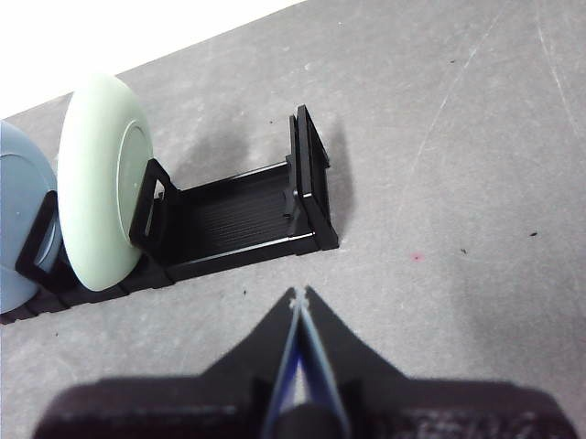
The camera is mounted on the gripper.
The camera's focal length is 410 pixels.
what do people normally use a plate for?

serving and eating food

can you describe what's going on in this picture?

a black rack sits on a worn grey surface with a pale green plate and a light blue plate standing in it. part of the rack is empty, and the dark jaws of a gripper show at the bottom of the view. the surface has some scratches and small specks on it.

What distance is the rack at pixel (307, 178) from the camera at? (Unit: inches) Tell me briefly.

Maybe 13.3 inches.

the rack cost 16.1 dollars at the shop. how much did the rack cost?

it cost 16.1 dollars.

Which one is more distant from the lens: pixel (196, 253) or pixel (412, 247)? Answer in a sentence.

Pixel (196, 253) is farther.

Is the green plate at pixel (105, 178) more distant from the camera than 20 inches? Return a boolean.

false

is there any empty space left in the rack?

yes, part of the rack is empty.

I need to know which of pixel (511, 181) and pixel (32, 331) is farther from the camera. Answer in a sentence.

It's pixel (32, 331).

